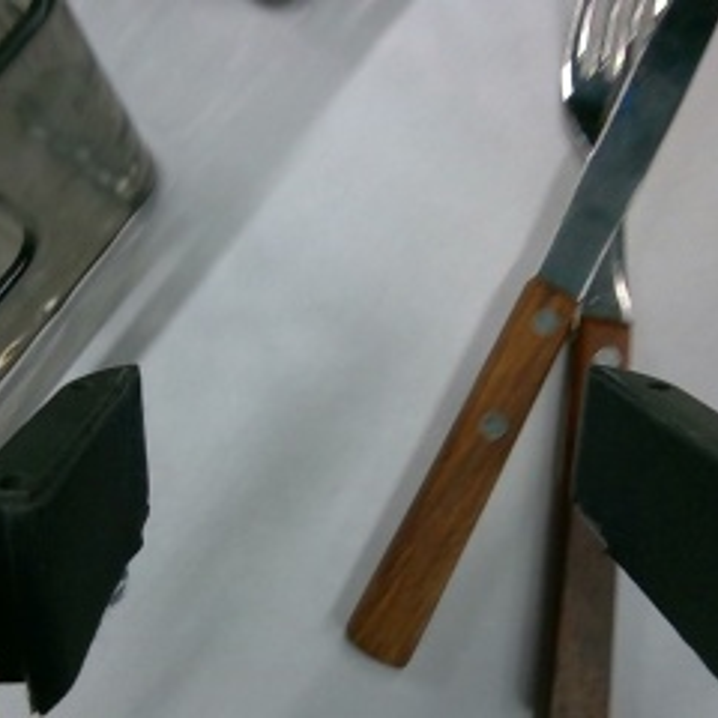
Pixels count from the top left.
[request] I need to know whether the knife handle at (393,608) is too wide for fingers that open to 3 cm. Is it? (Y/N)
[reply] N
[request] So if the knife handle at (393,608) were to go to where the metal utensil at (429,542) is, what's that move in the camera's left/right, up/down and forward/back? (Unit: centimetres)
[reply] 0.9 to the right, then 1.5 up, then 0.1 forward
